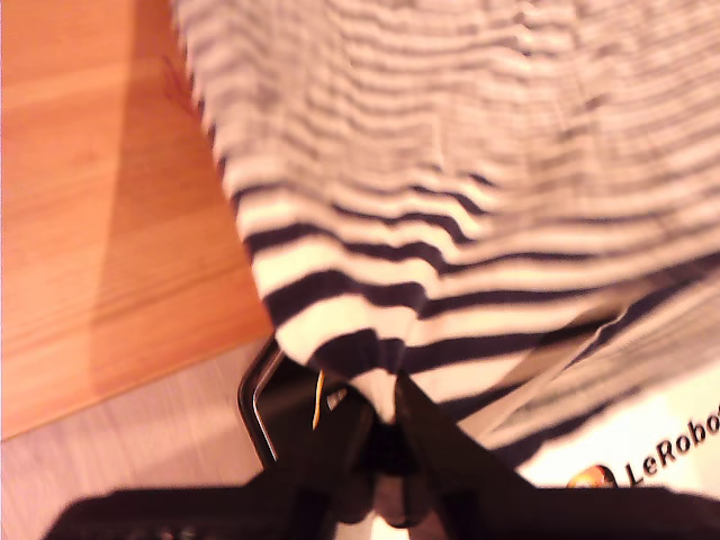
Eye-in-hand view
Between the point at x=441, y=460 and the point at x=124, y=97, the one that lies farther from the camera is the point at x=124, y=97.
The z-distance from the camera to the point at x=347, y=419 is 4.0 inches.
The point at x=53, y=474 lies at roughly 11.7 inches from the camera.
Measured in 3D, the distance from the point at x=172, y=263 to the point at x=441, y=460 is 10.4 inches.
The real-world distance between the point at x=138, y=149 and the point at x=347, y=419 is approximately 10.4 inches.
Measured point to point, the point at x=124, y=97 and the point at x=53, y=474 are 8.8 inches apart.
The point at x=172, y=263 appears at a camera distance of 12.2 inches.
